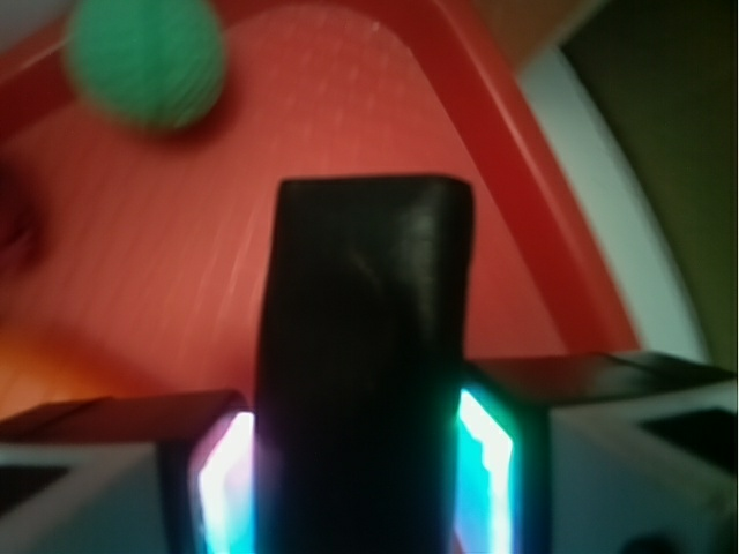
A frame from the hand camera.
Roughly how far is the spot at (x=293, y=148) from the spot at (x=437, y=151) in the actual scene? Answer in inches. Tell me briefly.

About 2 in apart.

What depth does the camera see the spot at (x=437, y=151) at? Answer in inches. Tell me briefly.

Approximately 5 in.

Where along the depth axis is the spot at (x=303, y=67), counting from the camera? Answer in inches. Answer in a sentence.

The depth is 5 in.

how far is it the spot at (x=396, y=37) to the spot at (x=60, y=179)
Answer in inches. Tell me briefly.

Straight line: 5 in.

is the spot at (x=60, y=179) further away than 3 in from cam

Yes.

